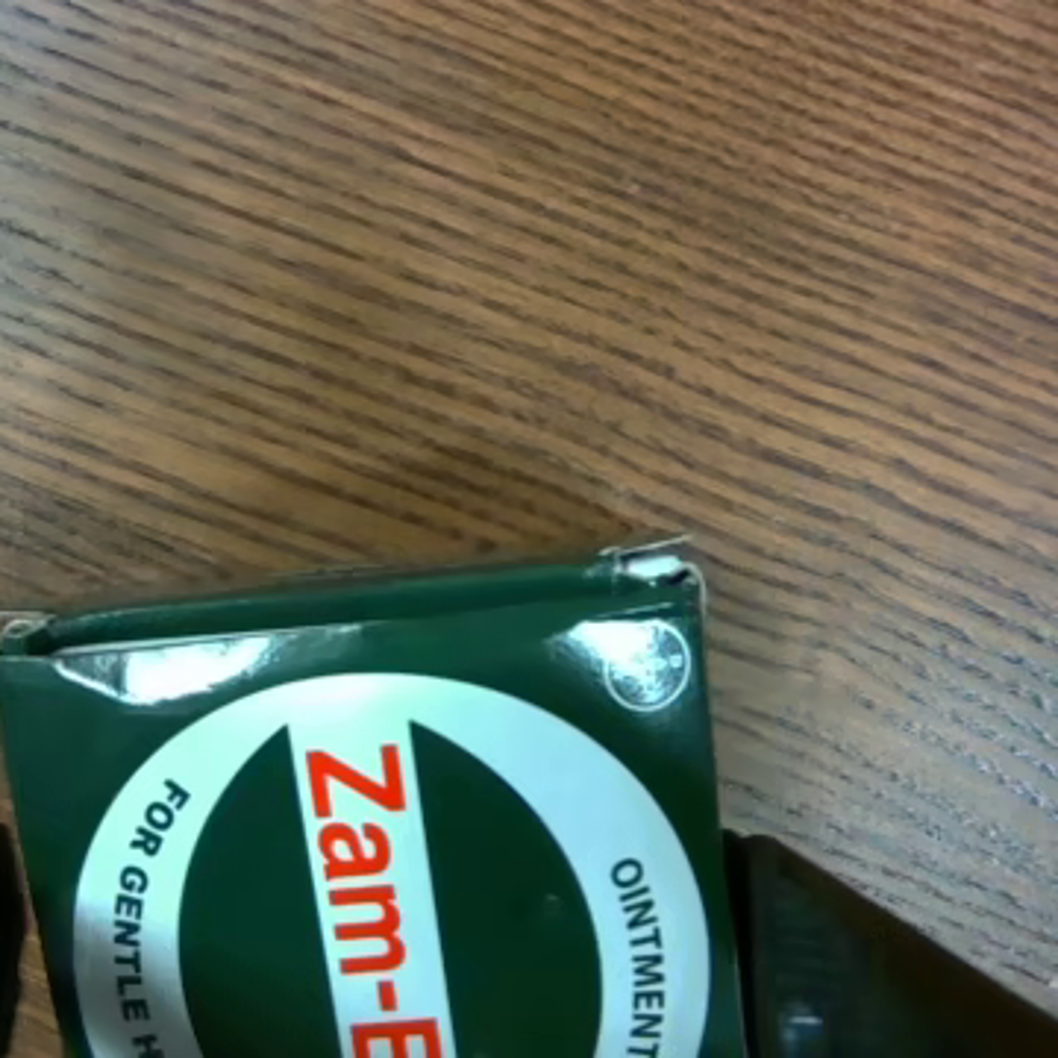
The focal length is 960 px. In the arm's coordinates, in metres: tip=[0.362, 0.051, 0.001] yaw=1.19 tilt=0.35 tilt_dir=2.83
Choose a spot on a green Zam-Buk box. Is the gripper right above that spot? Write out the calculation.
Green Zam-Buk box: at (362, 774)
Spot straight below the gripper: (389, 875)
Error right in the image ≈ -0.002 m
Error up in the image ≈ 0.016 m
Image right, in the arm's axes = (cos(yaw), sin(yaw)) = (cos(1.19), sin(1.19)) = (0.372, 0.928)
Image up, in the arm's axes = (-sin(yaw), cos(yaw)) = (-0.928, 0.372)
Move = error right · image right + error up · image up = -0.002 · (0.372, 0.928) + 0.016 · (-0.928, 0.372) = (-0.016, 0.004) m
New position = tip + move = (0.362, 0.051) + (-0.016, 0.004) = (0.346, 0.055) m
Distance to move = √((-0.016)² + 0.004²) = 0.016 m
Lined up (within 0.02 m)? 0.016 < 0.02, so yes
